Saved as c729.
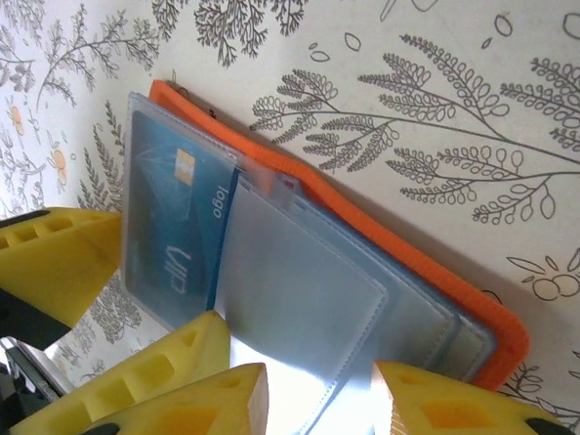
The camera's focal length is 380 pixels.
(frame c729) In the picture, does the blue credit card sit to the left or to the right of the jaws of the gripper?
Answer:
left
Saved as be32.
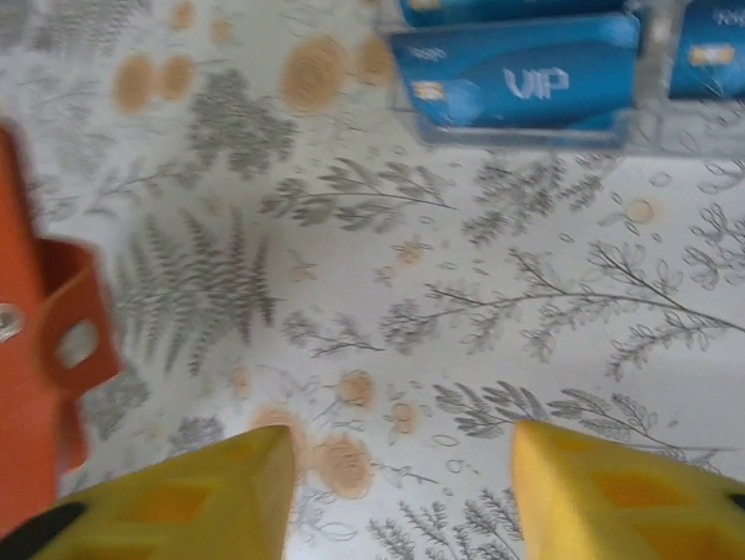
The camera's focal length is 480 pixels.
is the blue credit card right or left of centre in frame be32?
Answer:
right
